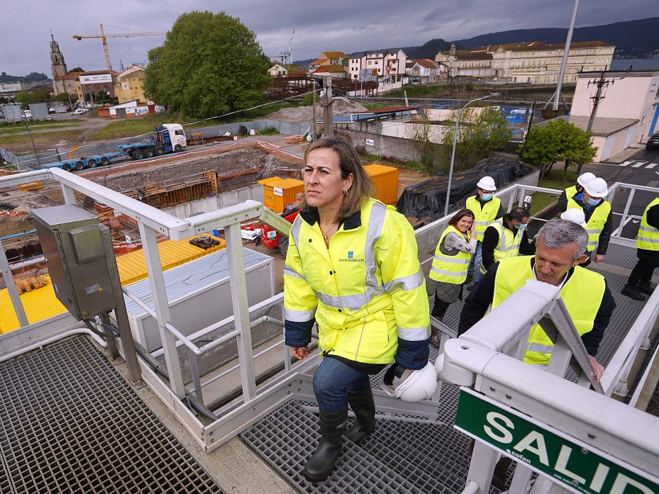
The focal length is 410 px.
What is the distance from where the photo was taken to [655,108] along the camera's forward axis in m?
44.6

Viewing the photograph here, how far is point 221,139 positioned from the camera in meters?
43.5

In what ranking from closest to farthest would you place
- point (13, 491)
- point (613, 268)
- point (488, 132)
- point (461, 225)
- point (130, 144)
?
1. point (13, 491)
2. point (461, 225)
3. point (613, 268)
4. point (488, 132)
5. point (130, 144)

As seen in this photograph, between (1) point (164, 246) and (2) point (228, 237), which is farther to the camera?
(1) point (164, 246)

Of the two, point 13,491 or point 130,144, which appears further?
point 130,144

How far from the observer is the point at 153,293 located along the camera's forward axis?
2.50 meters

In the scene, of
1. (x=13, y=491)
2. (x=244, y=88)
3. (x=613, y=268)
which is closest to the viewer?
(x=13, y=491)

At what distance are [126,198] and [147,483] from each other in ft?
5.87

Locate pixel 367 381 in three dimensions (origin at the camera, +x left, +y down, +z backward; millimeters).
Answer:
(-236, 858, -2604)

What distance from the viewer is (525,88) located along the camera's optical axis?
74789 millimetres

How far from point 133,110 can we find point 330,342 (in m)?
69.2

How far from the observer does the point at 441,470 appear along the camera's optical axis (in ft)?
8.80

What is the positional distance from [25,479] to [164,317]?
51.9 inches

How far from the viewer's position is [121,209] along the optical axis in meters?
2.49

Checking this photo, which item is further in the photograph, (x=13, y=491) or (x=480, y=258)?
(x=480, y=258)

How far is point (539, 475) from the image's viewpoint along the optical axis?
1.46 meters

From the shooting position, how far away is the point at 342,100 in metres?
52.9

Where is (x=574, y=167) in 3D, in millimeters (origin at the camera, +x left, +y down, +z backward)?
(-19336, -6280, -32963)

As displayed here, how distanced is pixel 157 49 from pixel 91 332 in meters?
62.8

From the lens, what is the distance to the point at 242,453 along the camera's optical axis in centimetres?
270

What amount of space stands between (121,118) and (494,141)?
54.4 meters

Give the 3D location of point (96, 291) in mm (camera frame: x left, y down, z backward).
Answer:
(1663, 318, -2832)

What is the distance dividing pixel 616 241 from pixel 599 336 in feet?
20.4
